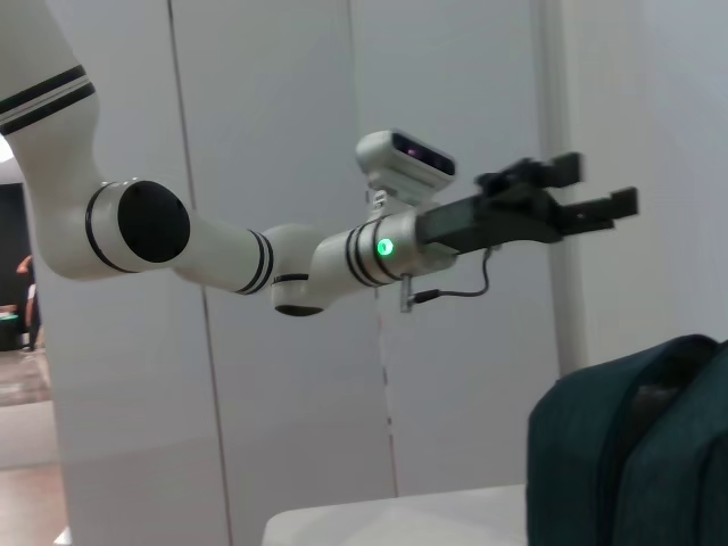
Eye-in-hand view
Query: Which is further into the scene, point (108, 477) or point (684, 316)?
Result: Point (108, 477)
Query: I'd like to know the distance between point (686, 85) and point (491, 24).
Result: 2.1 ft
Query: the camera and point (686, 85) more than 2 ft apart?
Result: Yes
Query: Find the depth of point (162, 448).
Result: 5.3 ft
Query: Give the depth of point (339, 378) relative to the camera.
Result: 5.3 ft
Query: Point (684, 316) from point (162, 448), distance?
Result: 3.9 ft
